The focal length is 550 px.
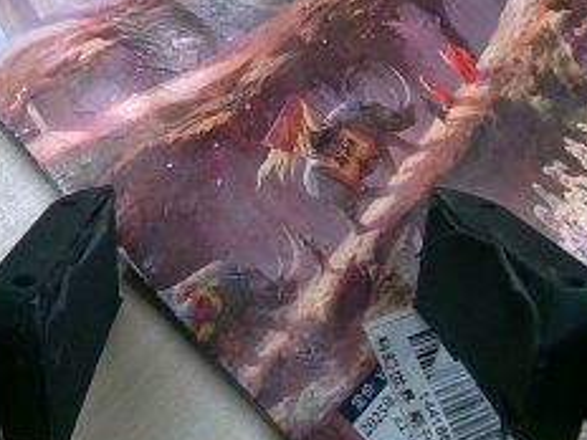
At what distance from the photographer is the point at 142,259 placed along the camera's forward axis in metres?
0.11

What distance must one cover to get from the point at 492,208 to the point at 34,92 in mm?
95

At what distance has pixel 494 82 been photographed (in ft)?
0.46

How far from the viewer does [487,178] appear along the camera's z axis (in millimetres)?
130

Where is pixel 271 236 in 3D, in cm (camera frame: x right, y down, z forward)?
(-0.5, 0.3, 11.3)

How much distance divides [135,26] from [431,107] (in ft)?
0.24

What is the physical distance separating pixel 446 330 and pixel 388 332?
1.9 cm

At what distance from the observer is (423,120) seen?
0.432 feet

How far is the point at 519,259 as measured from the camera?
77mm

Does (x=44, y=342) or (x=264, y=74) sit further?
(x=264, y=74)

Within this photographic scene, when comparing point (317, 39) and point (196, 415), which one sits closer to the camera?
point (196, 415)

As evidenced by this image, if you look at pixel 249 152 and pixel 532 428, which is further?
pixel 249 152

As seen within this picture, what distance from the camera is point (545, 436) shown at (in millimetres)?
78

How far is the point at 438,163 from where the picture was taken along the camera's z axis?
12.8cm

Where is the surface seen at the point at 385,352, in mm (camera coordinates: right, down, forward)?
(17, 26, 110)

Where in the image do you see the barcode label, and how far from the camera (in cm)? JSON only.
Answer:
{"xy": [461, 431], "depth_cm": 10.7}

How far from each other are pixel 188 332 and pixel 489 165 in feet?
0.26

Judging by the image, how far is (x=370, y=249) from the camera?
11.7 centimetres
